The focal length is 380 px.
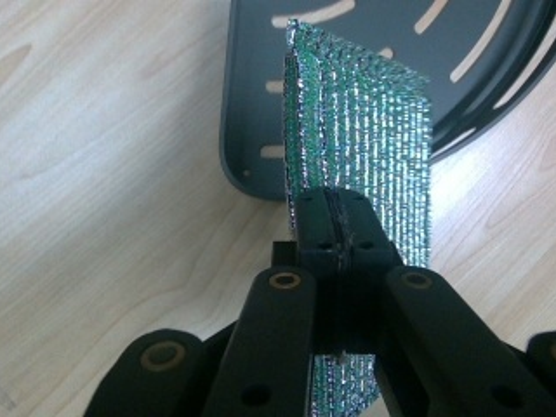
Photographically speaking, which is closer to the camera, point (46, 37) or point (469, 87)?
point (46, 37)

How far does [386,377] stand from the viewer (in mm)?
75

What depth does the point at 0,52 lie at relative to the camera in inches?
8.64

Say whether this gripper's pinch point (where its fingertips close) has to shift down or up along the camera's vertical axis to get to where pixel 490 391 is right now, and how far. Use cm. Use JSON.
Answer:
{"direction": "down", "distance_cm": 1.6}

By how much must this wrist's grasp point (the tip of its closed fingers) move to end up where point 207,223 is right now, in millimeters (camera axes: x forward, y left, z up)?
(122, 58, -2)

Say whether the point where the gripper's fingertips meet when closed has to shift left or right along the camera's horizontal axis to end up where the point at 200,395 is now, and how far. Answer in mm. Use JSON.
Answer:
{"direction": "left", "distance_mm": 26}

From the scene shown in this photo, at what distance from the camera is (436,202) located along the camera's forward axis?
0.25m

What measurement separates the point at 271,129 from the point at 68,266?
14.6cm

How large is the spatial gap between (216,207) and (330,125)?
123 millimetres

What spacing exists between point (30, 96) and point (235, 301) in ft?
0.56

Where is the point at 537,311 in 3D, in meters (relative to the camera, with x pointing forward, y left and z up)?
(0.261, -0.186, -0.074)

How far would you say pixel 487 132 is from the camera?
25.3 cm

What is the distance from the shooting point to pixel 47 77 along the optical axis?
0.22m

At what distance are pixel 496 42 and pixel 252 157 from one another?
0.603ft

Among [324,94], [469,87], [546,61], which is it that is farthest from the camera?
[469,87]

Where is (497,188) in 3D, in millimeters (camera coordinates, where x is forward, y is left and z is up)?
(254, -153, 14)

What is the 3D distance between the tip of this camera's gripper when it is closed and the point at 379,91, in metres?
0.07

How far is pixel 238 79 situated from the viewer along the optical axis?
23.2cm

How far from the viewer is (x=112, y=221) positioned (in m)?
0.23

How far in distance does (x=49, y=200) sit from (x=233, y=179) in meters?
0.11

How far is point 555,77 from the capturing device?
0.841 ft

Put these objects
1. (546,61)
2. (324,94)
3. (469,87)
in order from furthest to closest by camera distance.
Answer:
(469,87)
(546,61)
(324,94)

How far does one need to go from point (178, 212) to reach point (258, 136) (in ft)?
0.22

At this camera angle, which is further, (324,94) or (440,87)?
(440,87)

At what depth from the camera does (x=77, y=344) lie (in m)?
0.23

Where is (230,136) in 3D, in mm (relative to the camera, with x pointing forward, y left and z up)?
(232, 29, 44)

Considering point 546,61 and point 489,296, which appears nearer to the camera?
point 546,61
